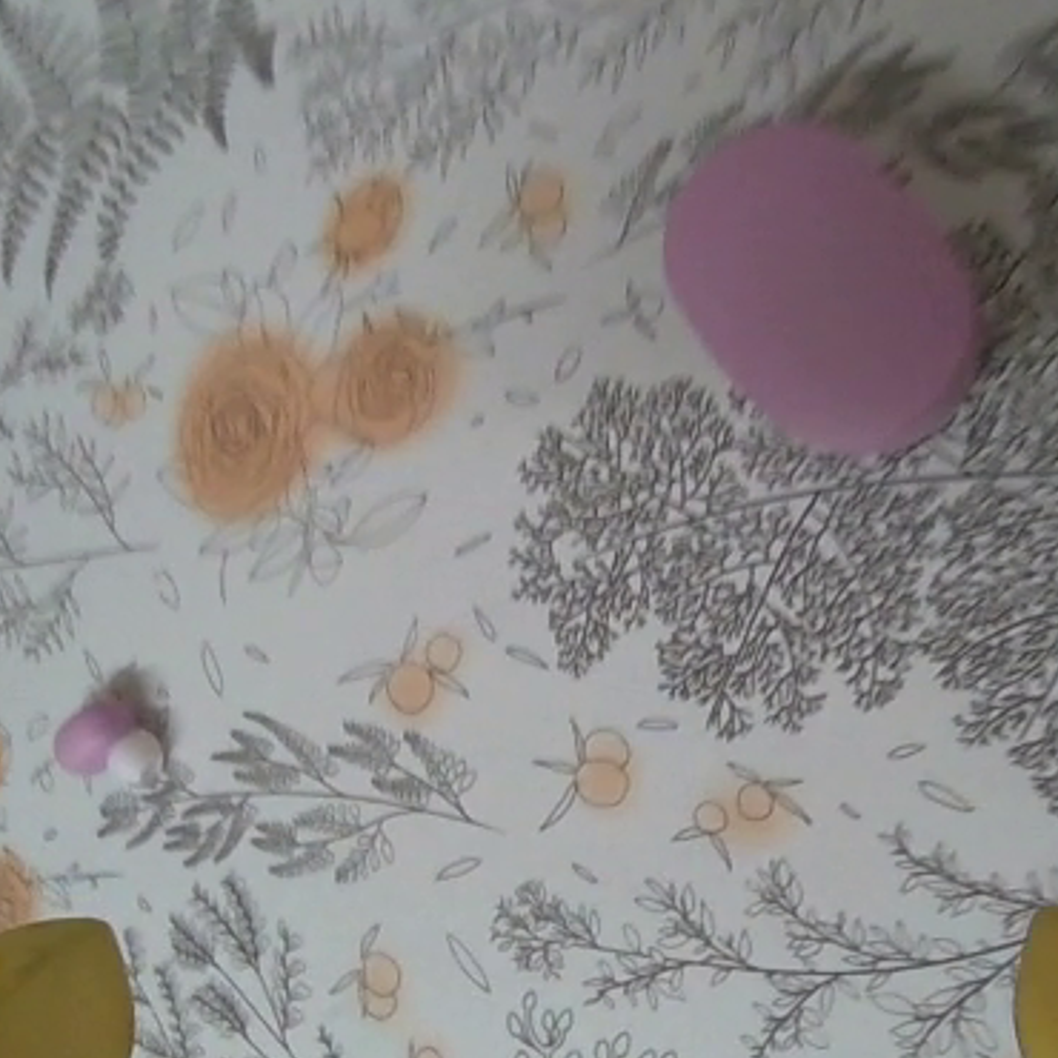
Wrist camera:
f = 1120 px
The length of the purple case is about 6.0 centimeters.
From the image, the width of the purple case is estimated at 4.1 centimeters.
From the viewpoint of this photo, the pinkish-purple earbud is 26.0 centimeters away.
